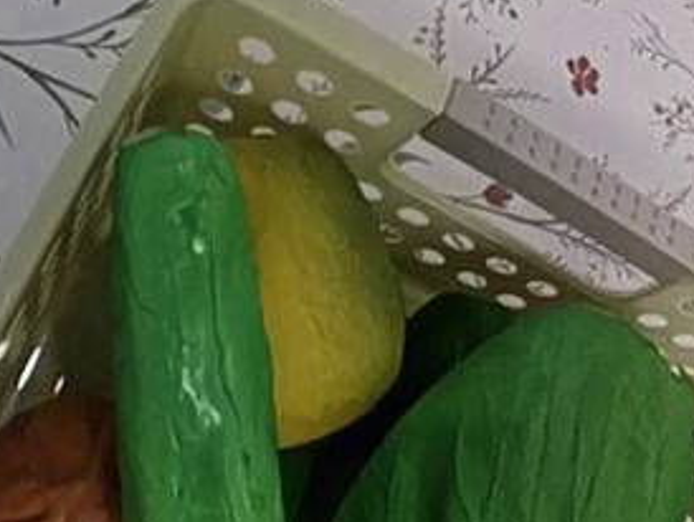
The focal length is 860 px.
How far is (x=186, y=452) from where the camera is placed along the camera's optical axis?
0.477ft

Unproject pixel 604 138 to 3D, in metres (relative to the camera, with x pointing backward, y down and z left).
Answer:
(-0.317, -0.045, -0.098)

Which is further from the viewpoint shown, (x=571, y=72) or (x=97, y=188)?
(x=571, y=72)

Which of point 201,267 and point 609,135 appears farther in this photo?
point 609,135

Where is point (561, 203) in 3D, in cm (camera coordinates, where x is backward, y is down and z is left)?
(-20.1, -1.3, -5.1)

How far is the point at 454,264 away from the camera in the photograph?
242mm

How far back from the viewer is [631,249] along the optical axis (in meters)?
0.206

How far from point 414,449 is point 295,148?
0.242 feet

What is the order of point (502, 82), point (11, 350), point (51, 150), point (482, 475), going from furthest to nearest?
1. point (502, 82)
2. point (51, 150)
3. point (482, 475)
4. point (11, 350)

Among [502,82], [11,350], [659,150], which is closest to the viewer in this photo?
[11,350]

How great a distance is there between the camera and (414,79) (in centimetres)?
18.5

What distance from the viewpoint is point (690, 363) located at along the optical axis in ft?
0.803

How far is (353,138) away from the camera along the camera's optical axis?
20.4cm

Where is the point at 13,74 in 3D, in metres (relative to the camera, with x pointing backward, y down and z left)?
(-0.233, -0.053, 0.096)

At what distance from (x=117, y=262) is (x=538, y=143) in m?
0.099

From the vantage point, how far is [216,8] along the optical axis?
175 mm

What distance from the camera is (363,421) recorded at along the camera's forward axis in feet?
0.683

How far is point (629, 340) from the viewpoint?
0.202 m

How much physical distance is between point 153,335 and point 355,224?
57 millimetres

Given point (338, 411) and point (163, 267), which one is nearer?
point (163, 267)

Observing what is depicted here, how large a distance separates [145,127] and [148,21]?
0.036 meters

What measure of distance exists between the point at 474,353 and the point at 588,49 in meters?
0.172

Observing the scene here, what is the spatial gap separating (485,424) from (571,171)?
0.061 metres
